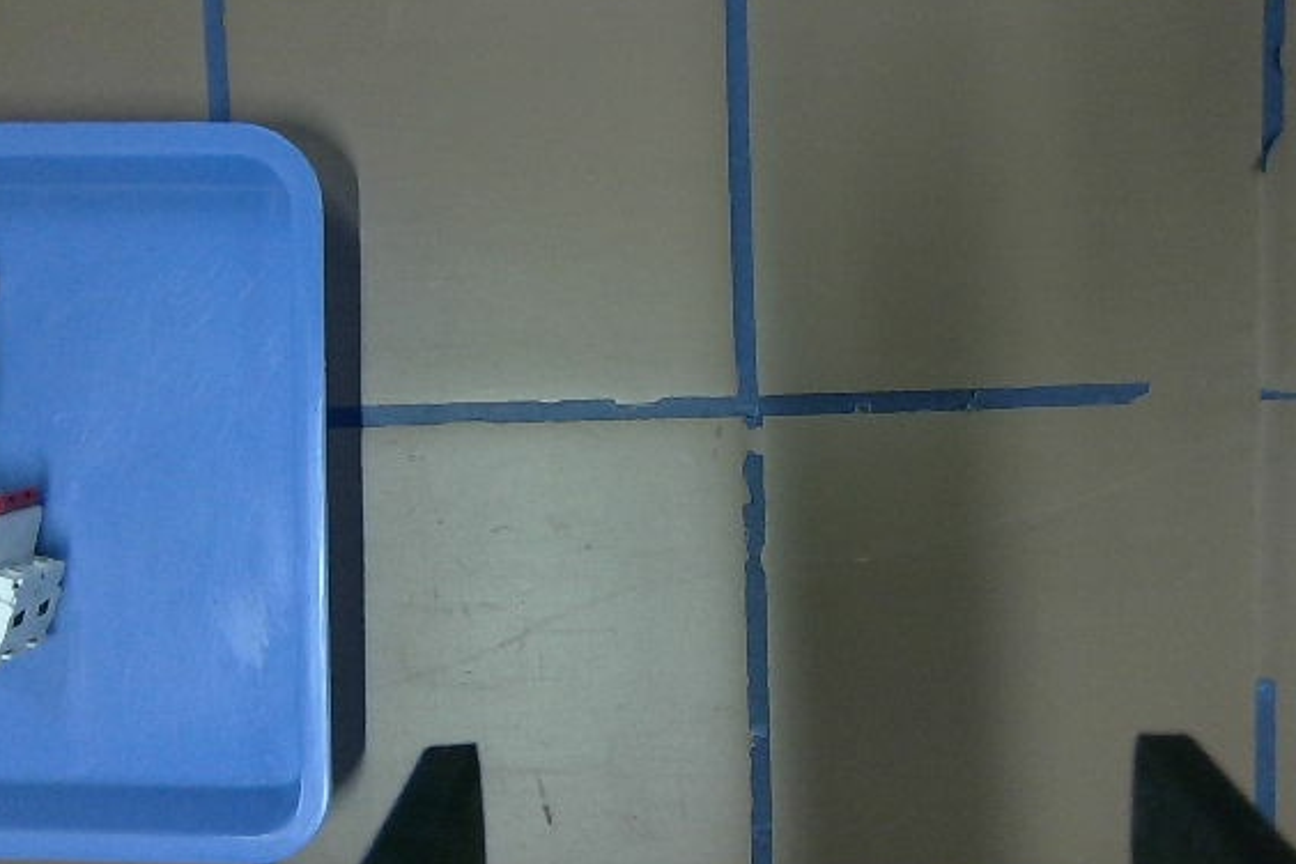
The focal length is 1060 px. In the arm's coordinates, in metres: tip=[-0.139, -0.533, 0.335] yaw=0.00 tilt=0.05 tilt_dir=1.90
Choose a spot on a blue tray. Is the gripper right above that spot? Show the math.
Blue tray: at (150, 368)
Where the gripper would land: (755, 458)
Error right in the picture ≈ -0.282 m
Error up in the picture ≈ 0.045 m
Picture right, in the arm's axes = (cos(yaw), sin(yaw)) = (cos(0.00), sin(0.00)) = (1.000, 0.000)
Picture up, in the arm's axes = (-sin(yaw), cos(yaw)) = (0.000, 1.000)
Move = error right × picture right + error up × picture up = -0.282 × (1.000, 0.000) + 0.045 × (0.000, 1.000) = (-0.282, 0.045) m
Goal = tip + move = (-0.139, -0.533) + (-0.282, 0.045) = (-0.421, -0.488) m
Distance to move = √((-0.282)² + 0.045²) = 0.286 m
Lined up (within 0.02 m)? 0.286 ≥ 0.02, so no
